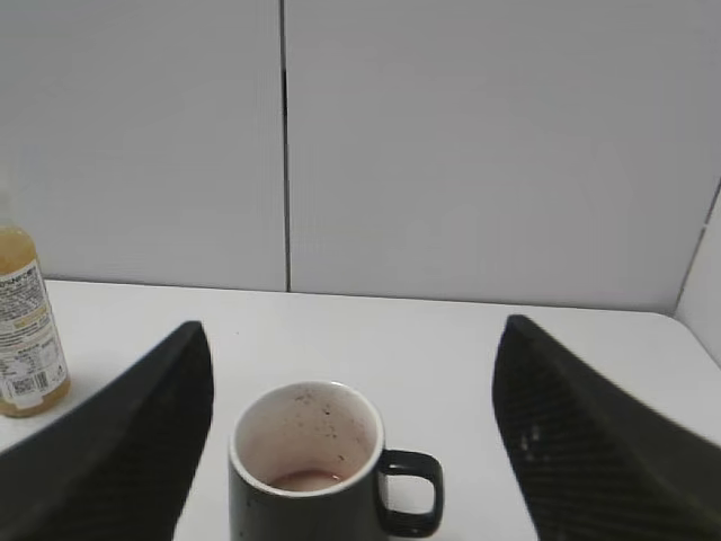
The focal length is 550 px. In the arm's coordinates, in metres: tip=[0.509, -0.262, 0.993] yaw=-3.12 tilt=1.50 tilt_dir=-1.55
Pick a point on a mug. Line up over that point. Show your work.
Mug: pixel (310, 472)
Spot straight below the gripper: below the picture
Gap right in the picture ~ -0.028 m
Gap up in the picture ~ 0.146 m
Picture right, in the arm's axes = (cos(yaw), sin(yaw)) = (cos(-3.12), sin(-3.12)) = (-1.000, -0.022)
Picture up, in the arm's axes = (-sin(yaw), cos(yaw)) = (0.022, -1.000)
Move = gap right * picture right + gap up * picture up = -0.028 * (-1.000, -0.022) + 0.146 * (0.022, -1.000) = (0.031, -0.145) m
Goal = tip + move = (0.509, -0.262) + (0.031, -0.145) = (0.540, -0.407) m
Length of the move = sqrt(0.031**2 + (-0.145)**2) = 0.148 m
Lined up before moving (within 0.02 m)? 0.148 >= 0.02, so no
